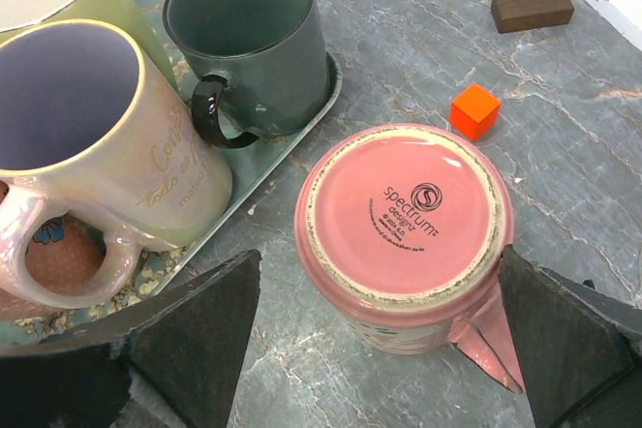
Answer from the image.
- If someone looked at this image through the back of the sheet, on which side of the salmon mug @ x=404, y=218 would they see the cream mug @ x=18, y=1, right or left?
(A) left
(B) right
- (B)
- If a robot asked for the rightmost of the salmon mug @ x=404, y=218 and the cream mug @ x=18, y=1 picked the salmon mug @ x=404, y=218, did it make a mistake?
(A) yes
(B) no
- (B)
